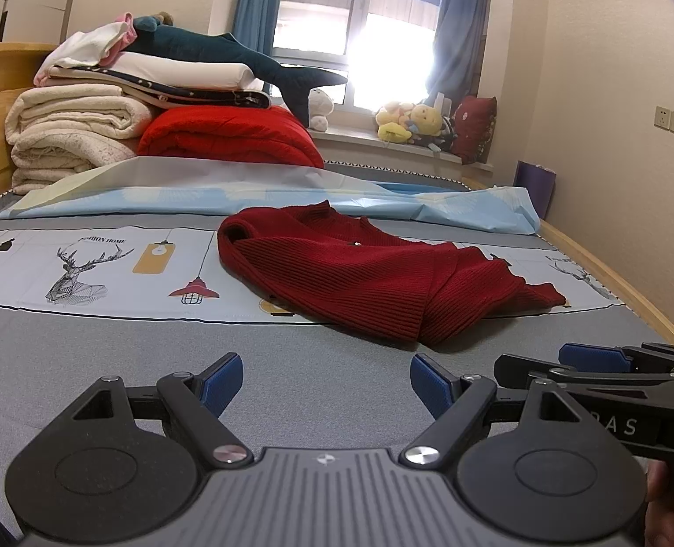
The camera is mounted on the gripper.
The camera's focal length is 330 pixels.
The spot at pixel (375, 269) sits 50.9 cm from the camera.
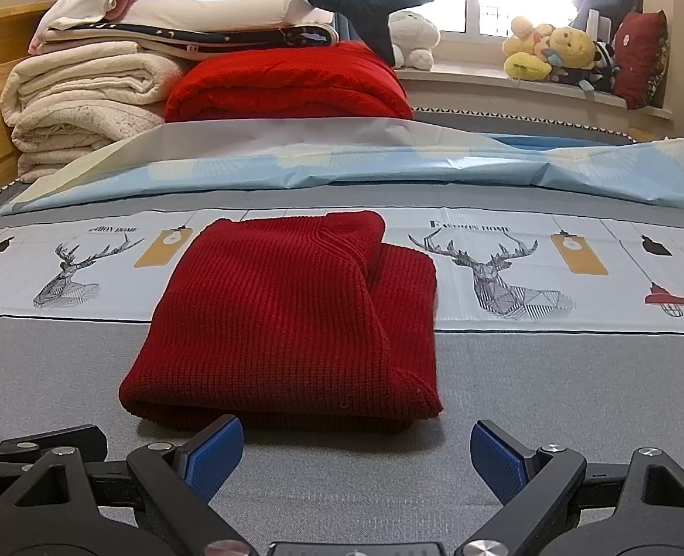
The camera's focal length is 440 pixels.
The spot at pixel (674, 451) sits 27.9 cm from the camera.
